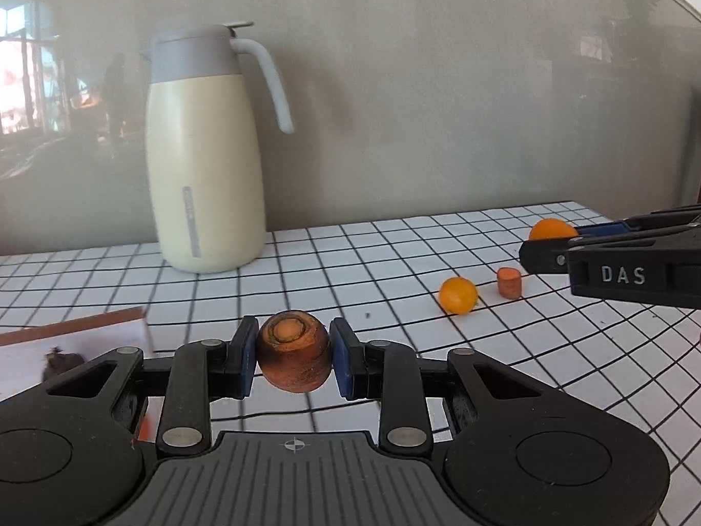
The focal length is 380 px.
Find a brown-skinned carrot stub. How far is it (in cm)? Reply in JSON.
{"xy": [293, 357], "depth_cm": 12.8}
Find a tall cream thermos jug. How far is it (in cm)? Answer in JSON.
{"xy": [203, 157], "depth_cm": 38.0}
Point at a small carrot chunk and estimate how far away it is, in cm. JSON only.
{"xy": [508, 283], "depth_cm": 33.5}
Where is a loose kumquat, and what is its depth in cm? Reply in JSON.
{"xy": [458, 296], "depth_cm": 31.8}
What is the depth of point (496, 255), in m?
0.428
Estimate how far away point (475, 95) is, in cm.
52.7
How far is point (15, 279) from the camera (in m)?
0.419
